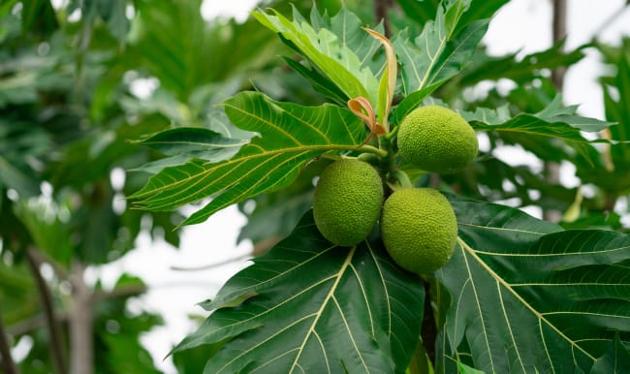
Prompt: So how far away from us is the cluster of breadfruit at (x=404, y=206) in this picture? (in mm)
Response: I'd say 1705 millimetres.

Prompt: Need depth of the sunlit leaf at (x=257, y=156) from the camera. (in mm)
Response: The sunlit leaf at (x=257, y=156) sits about 1675 millimetres away.

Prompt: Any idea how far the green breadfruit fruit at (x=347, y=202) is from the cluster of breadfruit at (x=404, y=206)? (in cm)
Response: I get 9.4 centimetres.

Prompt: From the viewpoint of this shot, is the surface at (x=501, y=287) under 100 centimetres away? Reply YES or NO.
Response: NO

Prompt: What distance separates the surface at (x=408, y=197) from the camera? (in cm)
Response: The camera is 171.4 centimetres from the surface at (x=408, y=197).

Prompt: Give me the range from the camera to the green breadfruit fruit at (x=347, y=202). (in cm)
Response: I'd estimate 167.9 centimetres.

